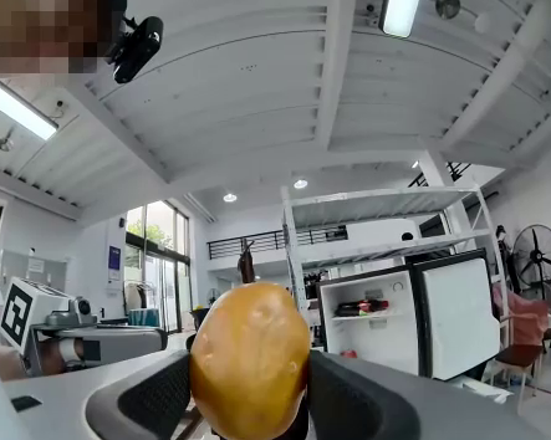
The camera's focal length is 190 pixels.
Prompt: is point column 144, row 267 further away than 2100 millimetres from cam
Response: yes

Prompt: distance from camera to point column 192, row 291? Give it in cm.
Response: Somewhere near 589.0 centimetres.

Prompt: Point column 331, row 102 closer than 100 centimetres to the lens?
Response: no

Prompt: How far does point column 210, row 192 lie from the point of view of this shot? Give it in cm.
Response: Approximately 634.6 centimetres.

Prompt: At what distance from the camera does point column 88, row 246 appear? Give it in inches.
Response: About 90.3 inches from the camera.

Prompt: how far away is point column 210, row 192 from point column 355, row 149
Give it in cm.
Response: That's roughly 521.9 centimetres.

